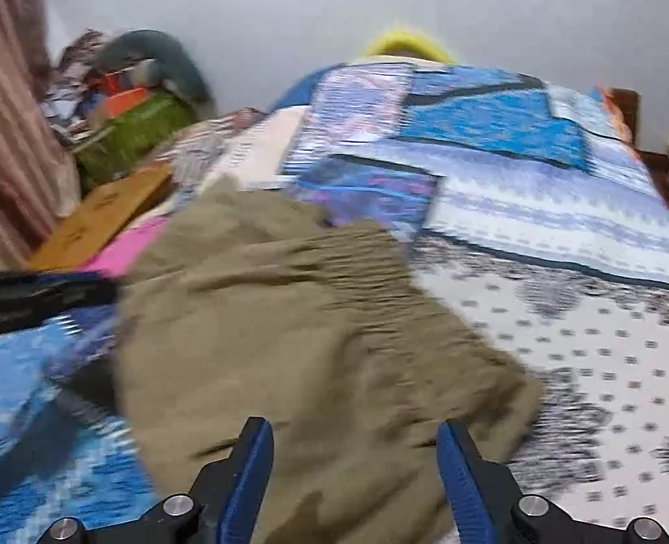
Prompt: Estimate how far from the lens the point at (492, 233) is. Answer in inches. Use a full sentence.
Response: From where the picture was taken, the point at (492, 233) is about 12.3 in away.

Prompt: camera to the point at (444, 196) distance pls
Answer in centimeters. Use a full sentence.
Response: The point at (444, 196) sits 34.2 cm from the camera.

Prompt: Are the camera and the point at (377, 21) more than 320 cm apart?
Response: No

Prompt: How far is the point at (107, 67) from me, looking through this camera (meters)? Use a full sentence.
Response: The point at (107, 67) appears at a camera distance of 1.474 m.

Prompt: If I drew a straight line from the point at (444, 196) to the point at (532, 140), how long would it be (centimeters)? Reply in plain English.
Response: Straight-line distance, the point at (444, 196) to the point at (532, 140): 14.1 cm.

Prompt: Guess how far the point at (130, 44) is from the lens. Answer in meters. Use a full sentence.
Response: Measured from the camera, the point at (130, 44) is 1.416 m away.

